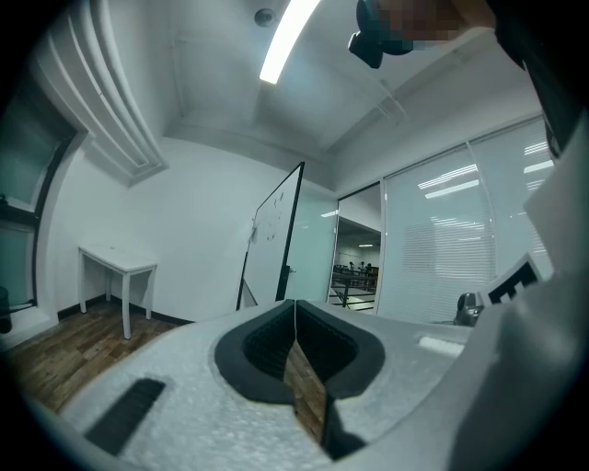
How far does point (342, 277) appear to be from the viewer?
264.0 cm

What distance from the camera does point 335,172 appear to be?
2.769 metres

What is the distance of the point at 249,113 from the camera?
78.13 inches

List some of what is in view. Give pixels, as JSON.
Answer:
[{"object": "whiteboard", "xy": [270, 242]}]

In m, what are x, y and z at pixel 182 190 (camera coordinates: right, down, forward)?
(-1.547, -0.593, 1.568)

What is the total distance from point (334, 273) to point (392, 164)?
2058mm

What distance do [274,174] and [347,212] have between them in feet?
5.325

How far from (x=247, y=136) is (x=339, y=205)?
212.3 cm

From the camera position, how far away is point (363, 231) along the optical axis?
10.437ft

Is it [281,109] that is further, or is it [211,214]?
[281,109]

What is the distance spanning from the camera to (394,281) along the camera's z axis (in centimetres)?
130.2

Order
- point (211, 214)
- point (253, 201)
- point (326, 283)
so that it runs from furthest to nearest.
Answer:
point (326, 283)
point (253, 201)
point (211, 214)

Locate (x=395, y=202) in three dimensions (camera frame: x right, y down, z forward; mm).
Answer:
(1246, -386, 1491)

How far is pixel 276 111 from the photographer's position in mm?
2006

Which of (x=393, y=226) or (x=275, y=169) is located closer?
(x=393, y=226)

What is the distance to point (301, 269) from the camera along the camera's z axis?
83.18 inches

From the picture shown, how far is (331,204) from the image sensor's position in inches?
98.66

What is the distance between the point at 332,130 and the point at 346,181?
107.8cm
